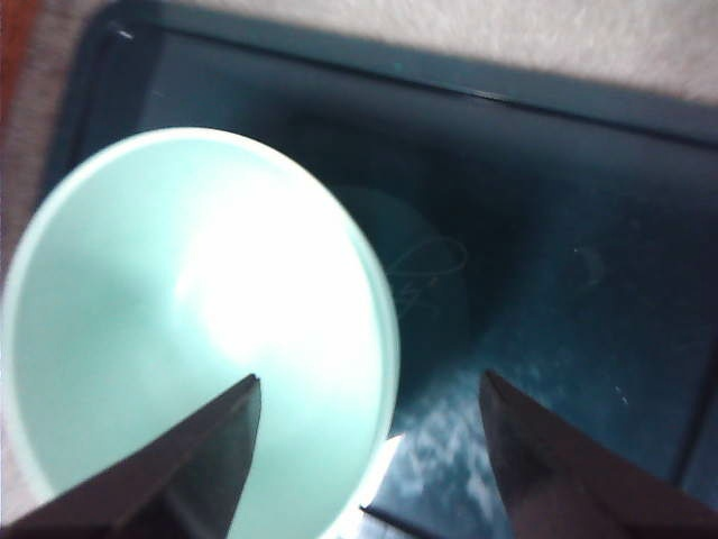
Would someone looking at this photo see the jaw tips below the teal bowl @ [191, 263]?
Yes
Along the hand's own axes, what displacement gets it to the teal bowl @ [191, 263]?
Left: 65 millimetres; up: 7 millimetres; forward: 67 millimetres
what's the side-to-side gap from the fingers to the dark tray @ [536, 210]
Right: 51 millimetres
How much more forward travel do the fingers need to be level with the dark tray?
49 millimetres
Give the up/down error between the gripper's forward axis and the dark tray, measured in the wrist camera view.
Up: 32 millimetres
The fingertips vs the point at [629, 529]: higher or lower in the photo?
Higher
